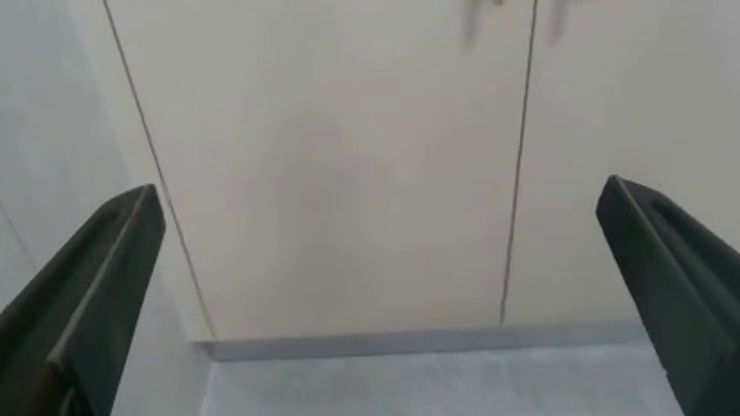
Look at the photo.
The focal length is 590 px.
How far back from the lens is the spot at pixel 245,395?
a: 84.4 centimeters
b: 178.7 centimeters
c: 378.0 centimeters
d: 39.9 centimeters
a
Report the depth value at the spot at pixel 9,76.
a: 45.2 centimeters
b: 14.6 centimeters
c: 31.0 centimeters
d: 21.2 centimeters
a
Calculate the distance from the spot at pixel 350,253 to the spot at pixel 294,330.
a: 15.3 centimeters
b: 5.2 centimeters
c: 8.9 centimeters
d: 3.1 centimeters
a
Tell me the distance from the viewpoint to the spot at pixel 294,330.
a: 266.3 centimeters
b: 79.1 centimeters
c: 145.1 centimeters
b
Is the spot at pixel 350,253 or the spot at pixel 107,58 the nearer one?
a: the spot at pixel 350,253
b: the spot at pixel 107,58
b
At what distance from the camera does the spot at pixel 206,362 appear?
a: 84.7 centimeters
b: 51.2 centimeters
a
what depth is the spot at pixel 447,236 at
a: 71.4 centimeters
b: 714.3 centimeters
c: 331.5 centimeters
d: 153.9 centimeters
a
